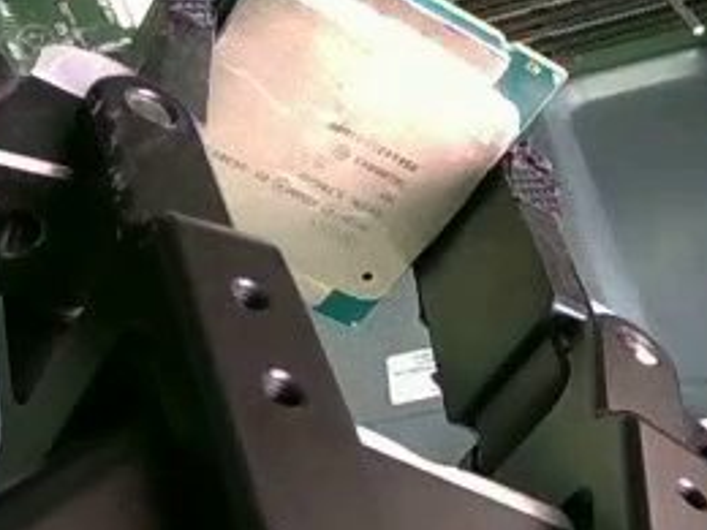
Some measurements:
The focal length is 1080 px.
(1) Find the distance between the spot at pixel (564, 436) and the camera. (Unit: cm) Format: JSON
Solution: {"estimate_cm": 11.5}
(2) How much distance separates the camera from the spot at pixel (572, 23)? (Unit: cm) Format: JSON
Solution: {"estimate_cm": 32.6}
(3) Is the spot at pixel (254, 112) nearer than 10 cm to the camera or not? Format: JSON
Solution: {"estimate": false}
